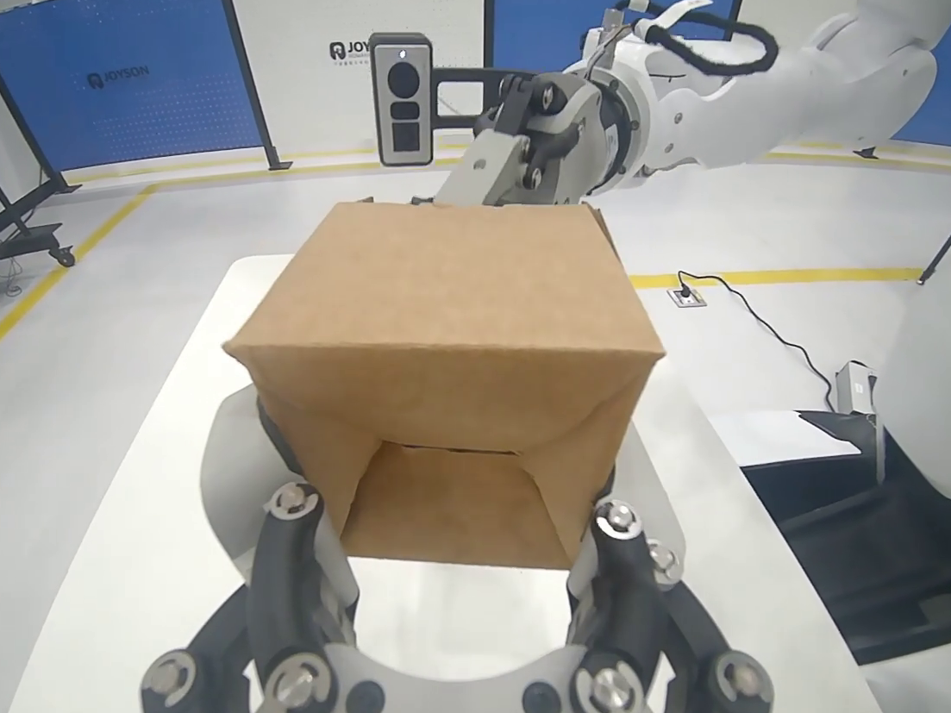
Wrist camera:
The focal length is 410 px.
depth of the brown cardboard carton located at <451, 371> (meters): 0.075
width across the brown cardboard carton located at <451, 371> (meters): 0.074
